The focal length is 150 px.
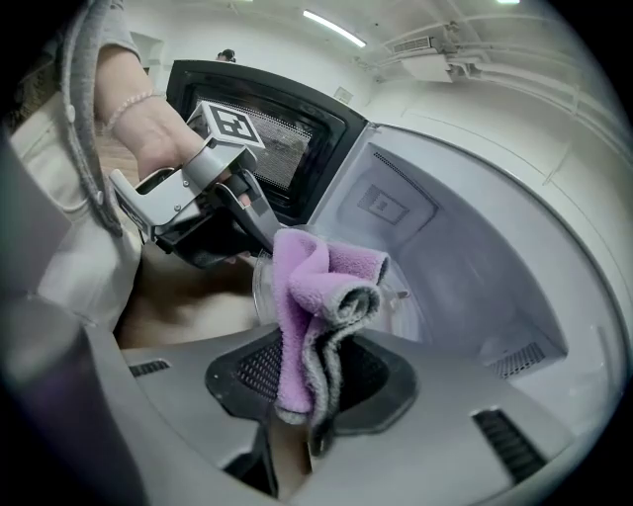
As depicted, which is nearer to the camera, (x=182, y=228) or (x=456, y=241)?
(x=182, y=228)

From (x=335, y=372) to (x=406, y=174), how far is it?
0.299 meters

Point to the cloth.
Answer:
(317, 295)

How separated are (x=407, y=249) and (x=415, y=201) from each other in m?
0.137

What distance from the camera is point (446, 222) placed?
277 mm

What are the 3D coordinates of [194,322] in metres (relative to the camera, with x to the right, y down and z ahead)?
(-0.146, 0.085, 0.139)

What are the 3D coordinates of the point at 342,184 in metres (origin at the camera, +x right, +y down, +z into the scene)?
(0.043, -0.113, 0.236)

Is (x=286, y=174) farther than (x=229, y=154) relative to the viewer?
Yes

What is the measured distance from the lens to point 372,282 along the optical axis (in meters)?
0.090

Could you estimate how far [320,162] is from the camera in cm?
22.1

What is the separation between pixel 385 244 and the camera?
0.373m

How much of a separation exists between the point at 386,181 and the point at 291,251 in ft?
0.814

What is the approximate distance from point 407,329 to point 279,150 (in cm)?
38.6

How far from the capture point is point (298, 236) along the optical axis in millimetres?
120

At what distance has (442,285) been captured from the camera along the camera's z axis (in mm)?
272

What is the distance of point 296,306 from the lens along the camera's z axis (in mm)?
93

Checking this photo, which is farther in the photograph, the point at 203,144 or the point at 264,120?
the point at 264,120

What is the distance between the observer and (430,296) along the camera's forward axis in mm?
290
